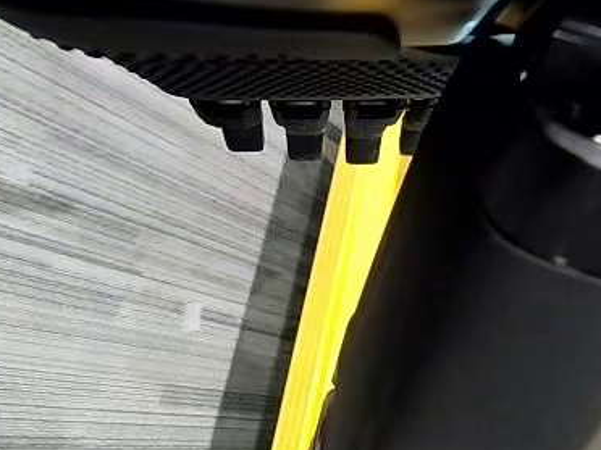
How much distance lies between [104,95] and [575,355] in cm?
65.0

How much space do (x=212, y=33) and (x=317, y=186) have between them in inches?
32.31

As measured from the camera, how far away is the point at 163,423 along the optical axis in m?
0.69

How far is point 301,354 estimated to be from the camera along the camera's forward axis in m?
0.67

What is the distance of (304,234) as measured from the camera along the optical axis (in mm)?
861

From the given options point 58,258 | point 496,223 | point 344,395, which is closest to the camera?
point 496,223

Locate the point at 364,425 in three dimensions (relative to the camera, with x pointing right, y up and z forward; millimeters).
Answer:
(11, -35, 88)

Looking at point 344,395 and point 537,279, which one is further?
point 344,395

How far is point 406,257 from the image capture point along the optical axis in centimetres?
7.6

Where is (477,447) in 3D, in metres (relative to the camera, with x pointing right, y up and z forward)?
(0.029, -0.037, 0.081)

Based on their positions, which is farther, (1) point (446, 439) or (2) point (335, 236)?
(2) point (335, 236)

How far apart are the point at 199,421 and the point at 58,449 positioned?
0.594ft

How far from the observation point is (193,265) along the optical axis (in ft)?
2.33

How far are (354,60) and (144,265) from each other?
2.066 feet

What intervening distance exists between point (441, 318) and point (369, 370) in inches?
0.76

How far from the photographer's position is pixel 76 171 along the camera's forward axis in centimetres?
60.6

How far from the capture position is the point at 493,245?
6.4 cm

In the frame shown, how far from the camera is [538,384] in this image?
0.07 m

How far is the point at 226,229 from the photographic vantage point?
29.56 inches

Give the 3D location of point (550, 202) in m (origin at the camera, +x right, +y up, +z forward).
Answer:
(0.031, 0.003, 0.059)

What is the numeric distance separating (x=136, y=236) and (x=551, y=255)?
0.64 m

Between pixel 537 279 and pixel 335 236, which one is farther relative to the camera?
pixel 335 236

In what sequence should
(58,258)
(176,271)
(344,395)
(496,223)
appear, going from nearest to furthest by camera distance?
(496,223) < (344,395) < (58,258) < (176,271)
